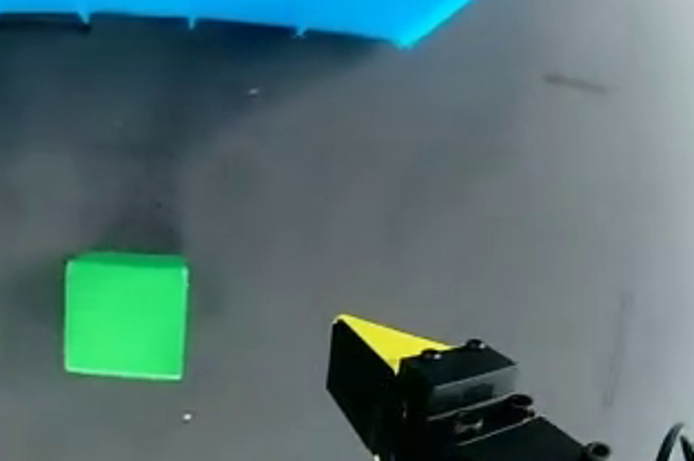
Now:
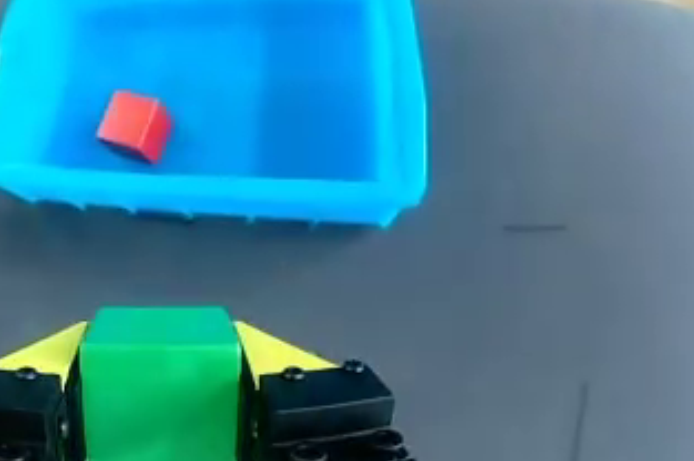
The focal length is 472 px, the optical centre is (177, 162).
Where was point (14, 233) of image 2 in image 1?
out of view
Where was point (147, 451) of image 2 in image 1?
moved
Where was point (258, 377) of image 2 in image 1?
on the gripper
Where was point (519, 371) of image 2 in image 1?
[570, 271]
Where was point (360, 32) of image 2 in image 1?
out of view
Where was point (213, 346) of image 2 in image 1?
moved
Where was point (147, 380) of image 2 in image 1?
moved
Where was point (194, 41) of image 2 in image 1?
out of view
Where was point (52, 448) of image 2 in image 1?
on the gripper
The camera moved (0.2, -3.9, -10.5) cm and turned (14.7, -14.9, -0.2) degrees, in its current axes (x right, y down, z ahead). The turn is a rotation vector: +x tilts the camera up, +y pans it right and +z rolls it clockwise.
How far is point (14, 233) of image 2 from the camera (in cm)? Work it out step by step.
In image 1: out of view, so can't triangulate
Depth: about 29.7 cm
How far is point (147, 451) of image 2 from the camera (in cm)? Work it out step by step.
In image 1: it moved, so can't triangulate
Depth: about 8.7 cm
